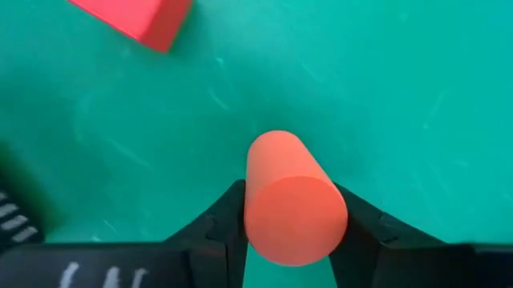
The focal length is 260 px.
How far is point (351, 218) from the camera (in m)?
0.073
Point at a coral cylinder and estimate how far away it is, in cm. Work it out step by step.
Pixel: (294, 201)
Endpoints: (245, 198), (343, 198)
Apparent span = 343 - 245 = 98 px
Real span: about 2.9 cm
Depth = focal length * real span / apparent span = 260 * 2.9 / 98 = 7.7 cm
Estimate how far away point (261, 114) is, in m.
0.122
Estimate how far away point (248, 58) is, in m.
0.117
